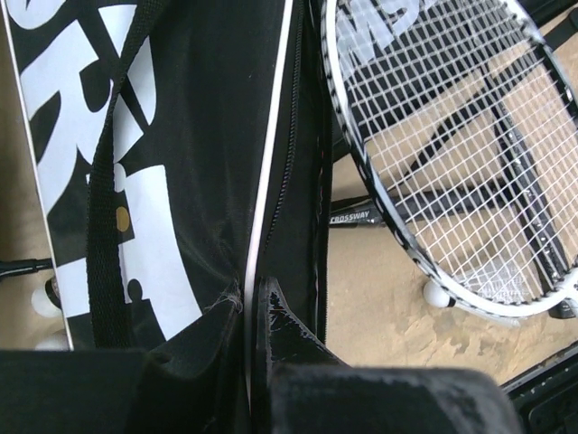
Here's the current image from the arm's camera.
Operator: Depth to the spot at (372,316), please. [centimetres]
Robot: 35.2 cm from the camera.
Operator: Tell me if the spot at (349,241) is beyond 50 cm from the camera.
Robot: no
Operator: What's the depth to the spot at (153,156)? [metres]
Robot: Roughly 0.189 m.
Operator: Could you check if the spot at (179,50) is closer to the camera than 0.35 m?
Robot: yes
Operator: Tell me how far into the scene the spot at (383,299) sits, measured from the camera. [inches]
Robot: I'd say 14.0 in.
